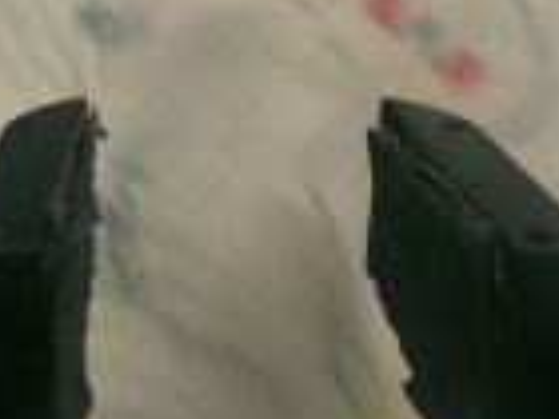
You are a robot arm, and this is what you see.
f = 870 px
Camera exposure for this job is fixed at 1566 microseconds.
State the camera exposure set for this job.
The camera exposure is set to 1566 microseconds.

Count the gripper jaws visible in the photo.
Two jaws

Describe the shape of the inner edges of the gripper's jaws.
The inner edges are uneven and jagged, with small ragged notches.

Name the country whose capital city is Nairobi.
Nairobi is the capital of Kenya.

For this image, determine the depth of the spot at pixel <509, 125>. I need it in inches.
8.2 in

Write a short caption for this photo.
Open gripper above patterned pale fabric

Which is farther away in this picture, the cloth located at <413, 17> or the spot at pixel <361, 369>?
the cloth located at <413, 17>

